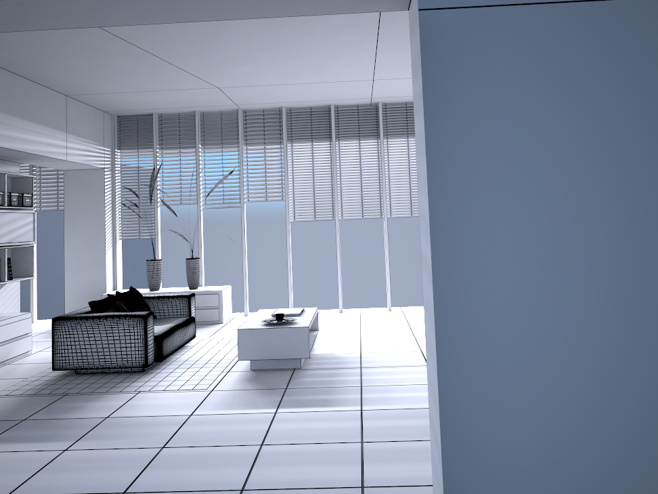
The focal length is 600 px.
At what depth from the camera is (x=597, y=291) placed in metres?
2.50

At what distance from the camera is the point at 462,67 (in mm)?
2486

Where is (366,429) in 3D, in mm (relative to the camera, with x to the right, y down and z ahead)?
(239, 1146, 3943)

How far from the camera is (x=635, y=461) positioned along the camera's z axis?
253 cm

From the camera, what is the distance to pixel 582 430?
99.7 inches

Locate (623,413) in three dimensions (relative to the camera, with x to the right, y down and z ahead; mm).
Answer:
(1202, 675, 2521)

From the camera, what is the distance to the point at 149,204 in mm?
8989

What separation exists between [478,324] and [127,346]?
3945 millimetres

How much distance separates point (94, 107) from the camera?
27.1 ft

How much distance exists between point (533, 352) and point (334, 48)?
4160 millimetres

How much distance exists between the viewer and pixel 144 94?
7.56 m

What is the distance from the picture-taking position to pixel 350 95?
8135 mm

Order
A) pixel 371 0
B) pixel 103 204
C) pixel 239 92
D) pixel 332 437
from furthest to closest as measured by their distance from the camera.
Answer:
pixel 103 204 → pixel 239 92 → pixel 332 437 → pixel 371 0

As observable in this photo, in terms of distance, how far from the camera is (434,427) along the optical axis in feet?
7.77

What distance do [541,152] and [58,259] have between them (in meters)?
16.1

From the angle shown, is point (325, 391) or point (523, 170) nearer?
point (523, 170)

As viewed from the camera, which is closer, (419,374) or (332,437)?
(332,437)

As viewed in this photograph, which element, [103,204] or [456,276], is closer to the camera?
[456,276]

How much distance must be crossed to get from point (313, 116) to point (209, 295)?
3004 mm

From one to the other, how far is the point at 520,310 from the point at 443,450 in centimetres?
66

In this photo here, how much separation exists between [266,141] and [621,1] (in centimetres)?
700

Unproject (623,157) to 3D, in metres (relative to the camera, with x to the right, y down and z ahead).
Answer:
(1.24, -0.37, 2.47)

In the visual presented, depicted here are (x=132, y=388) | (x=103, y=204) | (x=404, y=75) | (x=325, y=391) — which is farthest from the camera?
(x=103, y=204)
